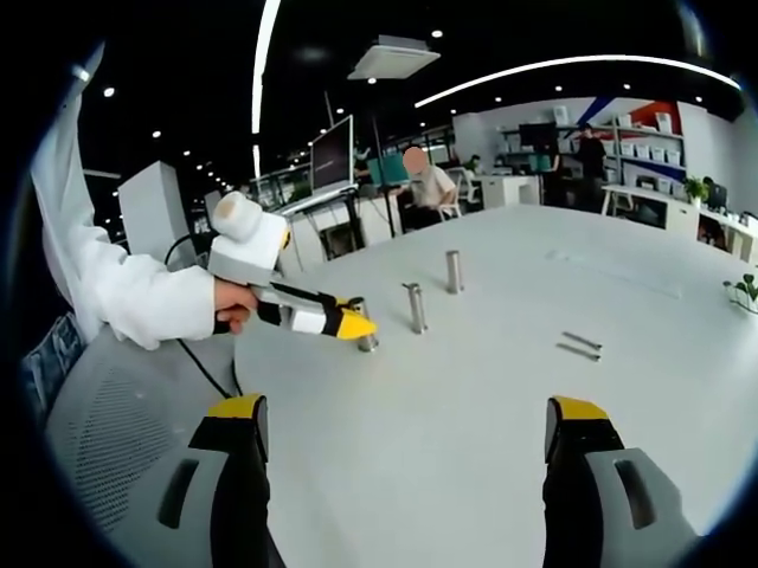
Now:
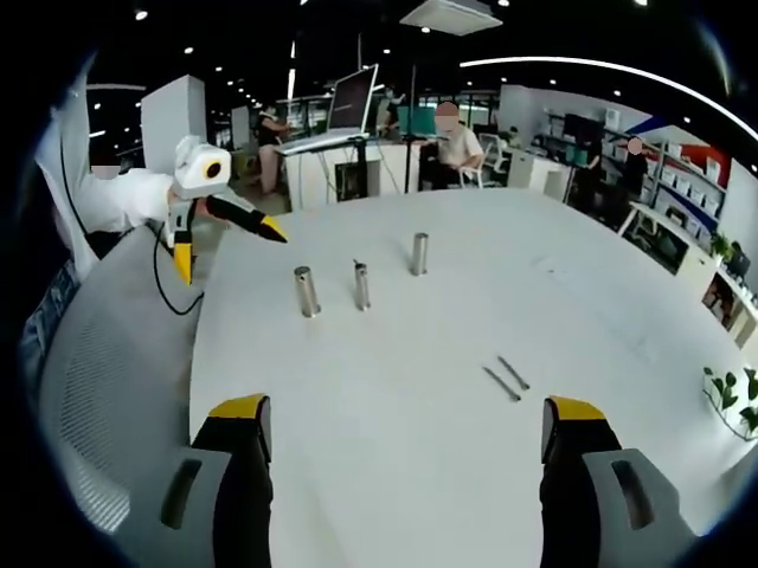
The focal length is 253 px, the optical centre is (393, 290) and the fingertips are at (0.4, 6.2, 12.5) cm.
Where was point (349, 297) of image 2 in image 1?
[402, 325]
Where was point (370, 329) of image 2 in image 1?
[437, 346]
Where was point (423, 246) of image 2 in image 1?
[456, 263]
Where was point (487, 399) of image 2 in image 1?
[573, 367]
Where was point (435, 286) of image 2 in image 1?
[476, 297]
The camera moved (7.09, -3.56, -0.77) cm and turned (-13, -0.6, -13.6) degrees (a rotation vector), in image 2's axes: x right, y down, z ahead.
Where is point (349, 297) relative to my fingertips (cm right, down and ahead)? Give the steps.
In image 1: (402, 325)
Lens distortion: small
Corrected for the turn = (402, 325) rotated by (13, 0.6, 13.6) degrees = (403, 269)
Shift in x = 403 - 349 = 54 px
Pixels from centre = 403 - 393 = 10 px
Depth = (focal length × move right - pixels from centre × move ahead) / shift = (253 × 7.09 - 10 × (-0.77)) / 54 = (1793.77 - (-7.7)) / 54 = 1801.47 / 54 = 33.4 cm
Right of the camera = (x - centre x) × depth / focal length = (349 - 393) × 33.4 / 253 = -5.8 cm
Down from the camera = (y - centre y) × depth / focal length = (297 - 290) × 33.4 / 253 = 0.9 cm
From the fingertips = (right, down, depth) - fingertips = (-5.8, 0.9, 33.4) - (0.4, 6.2, 12.5) = (-6.2, -5.3, 20.9) cm
Is that point where the fingertips would close? no
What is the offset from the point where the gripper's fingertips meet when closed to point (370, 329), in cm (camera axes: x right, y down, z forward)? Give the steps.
In image 1: (437, 346)
Lens distortion: small
Corrected for the turn = (437, 346) rotated by (13, 0.6, 13.6) degrees = (431, 297)
Shift in x = 431 - 370 = 61 px
Pixels from centre = 431 - 393 = 38 px
Depth = (focal length × move right - pixels from centre × move ahead) / shift = (253 × 7.09 - 38 × (-0.77)) / 61 = (1793.77 - (-29.26)) / 61 = 1823.03 / 61 = 29.9 cm
Right of the camera = (x - centre x) × depth / focal length = (370 - 393) × 29.9 / 253 = -2.7 cm
Down from the camera = (y - centre y) × depth / focal length = (329 - 290) × 29.9 / 253 = 4.6 cm
From the fingertips = (right, down, depth) - fingertips = (-2.7, 4.6, 29.9) - (0.4, 6.2, 12.5) = (-3.1, -1.6, 17.4) cm
Is that point where the fingertips would close? no
